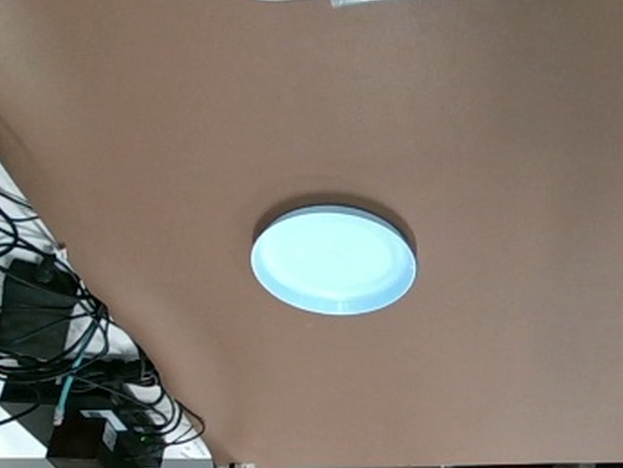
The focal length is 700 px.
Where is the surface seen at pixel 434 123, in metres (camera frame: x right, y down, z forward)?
(0.113, -0.100, 0.646)

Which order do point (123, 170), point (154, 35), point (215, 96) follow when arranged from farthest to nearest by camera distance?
point (123, 170) > point (215, 96) > point (154, 35)

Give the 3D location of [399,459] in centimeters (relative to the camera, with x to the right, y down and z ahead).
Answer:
(16.0, 40.9, 122.8)

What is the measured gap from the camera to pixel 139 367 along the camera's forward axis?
3.444 ft

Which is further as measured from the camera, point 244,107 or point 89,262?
point 89,262

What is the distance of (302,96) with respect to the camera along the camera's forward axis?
0.64m

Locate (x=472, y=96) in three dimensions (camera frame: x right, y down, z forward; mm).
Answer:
(142, -120, 619)

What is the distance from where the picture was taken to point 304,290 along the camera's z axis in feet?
2.79

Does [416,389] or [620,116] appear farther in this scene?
[416,389]

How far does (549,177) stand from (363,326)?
33.2 centimetres

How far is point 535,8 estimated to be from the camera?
549mm

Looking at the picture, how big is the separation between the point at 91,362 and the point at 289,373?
293 mm

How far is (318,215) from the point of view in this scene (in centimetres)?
74.2

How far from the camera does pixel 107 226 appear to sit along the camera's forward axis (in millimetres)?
806

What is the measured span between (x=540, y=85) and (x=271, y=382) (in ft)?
2.04

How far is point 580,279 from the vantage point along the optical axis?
0.79 meters

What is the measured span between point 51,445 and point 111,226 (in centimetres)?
46.9

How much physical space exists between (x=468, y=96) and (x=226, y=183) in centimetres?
26.1

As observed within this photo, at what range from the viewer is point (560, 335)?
87.9 centimetres

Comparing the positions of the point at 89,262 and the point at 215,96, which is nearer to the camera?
the point at 215,96

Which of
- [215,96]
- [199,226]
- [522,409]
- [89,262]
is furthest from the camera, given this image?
[522,409]

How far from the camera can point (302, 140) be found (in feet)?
2.23

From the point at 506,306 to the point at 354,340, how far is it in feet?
0.69
